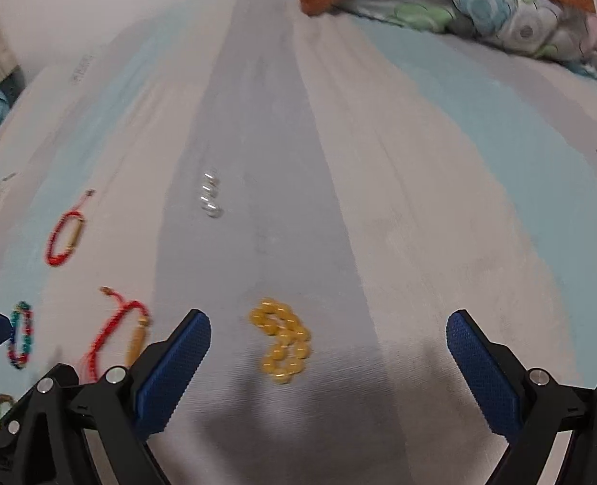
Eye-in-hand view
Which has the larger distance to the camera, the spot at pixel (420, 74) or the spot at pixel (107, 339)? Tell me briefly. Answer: The farther one is the spot at pixel (420, 74).
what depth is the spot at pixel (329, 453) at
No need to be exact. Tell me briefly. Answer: That's 14 centimeters.
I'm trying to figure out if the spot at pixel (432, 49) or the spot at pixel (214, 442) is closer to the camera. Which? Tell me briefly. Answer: Pretty sure it's the spot at pixel (214, 442).
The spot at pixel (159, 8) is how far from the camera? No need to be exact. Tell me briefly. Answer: The camera is 72 centimeters from the spot at pixel (159, 8).
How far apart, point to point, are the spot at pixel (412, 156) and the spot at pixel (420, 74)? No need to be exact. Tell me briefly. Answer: Estimated: 20 centimeters.
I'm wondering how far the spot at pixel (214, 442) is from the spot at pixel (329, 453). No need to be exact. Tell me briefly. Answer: It's about 7 centimeters.
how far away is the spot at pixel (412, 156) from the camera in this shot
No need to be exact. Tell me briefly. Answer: That's 24 centimeters.
